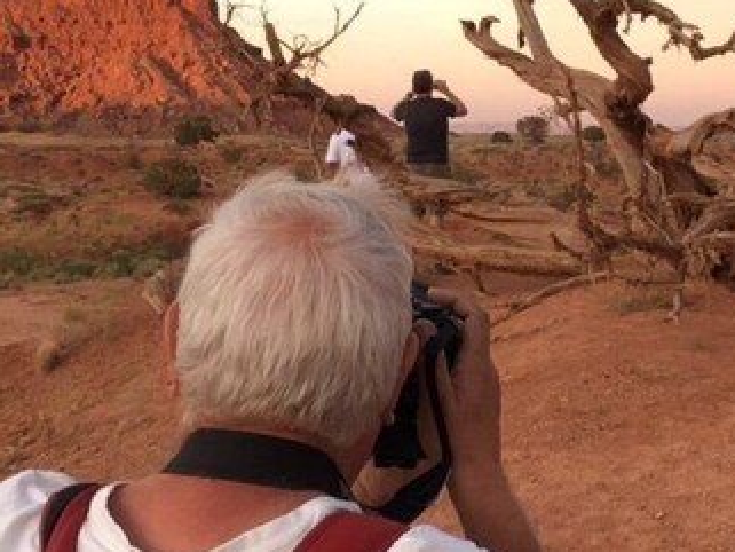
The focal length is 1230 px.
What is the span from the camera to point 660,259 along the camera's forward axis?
9.90 meters

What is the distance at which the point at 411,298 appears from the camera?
1741 mm

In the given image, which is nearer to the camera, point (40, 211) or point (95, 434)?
point (95, 434)

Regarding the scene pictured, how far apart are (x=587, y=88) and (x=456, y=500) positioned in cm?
872

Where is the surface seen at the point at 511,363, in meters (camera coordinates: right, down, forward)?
(1.04, 0.63, 8.87)

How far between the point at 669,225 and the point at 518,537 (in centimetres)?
793

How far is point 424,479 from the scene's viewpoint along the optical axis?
192 cm

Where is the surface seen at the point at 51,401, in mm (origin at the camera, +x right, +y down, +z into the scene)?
(-2670, 1063, 11240)

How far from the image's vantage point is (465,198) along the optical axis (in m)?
11.2

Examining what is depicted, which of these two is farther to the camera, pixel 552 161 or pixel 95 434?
pixel 552 161

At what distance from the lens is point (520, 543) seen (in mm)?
1784

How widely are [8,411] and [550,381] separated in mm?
5452

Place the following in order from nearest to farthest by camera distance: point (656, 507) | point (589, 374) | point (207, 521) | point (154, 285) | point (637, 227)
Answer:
point (207, 521) → point (154, 285) → point (656, 507) → point (589, 374) → point (637, 227)

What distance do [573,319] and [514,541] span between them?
7.83 meters

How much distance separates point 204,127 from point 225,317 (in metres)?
52.4

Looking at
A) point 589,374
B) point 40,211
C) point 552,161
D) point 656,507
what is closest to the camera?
point 656,507

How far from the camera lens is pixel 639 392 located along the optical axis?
7.60 m

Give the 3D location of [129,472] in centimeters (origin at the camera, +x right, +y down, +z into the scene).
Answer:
(-155, 130, 864)

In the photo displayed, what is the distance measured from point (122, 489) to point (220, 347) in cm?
21

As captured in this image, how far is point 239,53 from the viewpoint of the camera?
9808 mm

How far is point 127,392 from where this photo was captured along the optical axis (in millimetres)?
10625

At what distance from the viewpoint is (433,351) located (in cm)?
181

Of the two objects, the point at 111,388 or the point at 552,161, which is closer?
the point at 111,388
